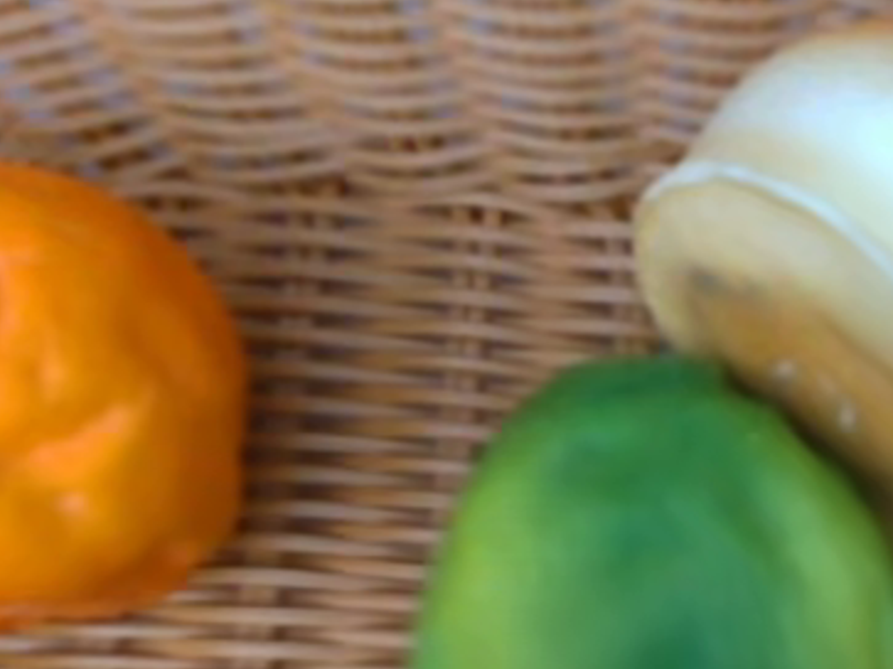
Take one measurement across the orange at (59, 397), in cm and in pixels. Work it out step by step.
True size ≈ 5.3 cm
Edge pixels: (59, 175), (59, 616)
Size in pixels = 616 - 175 = 441 px
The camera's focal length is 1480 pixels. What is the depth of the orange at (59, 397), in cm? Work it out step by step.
Depth = focal length * true size / size in pixels = 1480 * 5.3 / 441 = 17.8 cm
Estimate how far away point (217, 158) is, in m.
0.228
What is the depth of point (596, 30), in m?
0.198
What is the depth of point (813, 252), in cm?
16.9
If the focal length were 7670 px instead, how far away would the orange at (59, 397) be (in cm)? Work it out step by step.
Depth = focal length * true size / size in pixels = 7670 * 5.3 / 441 = 92.2 cm
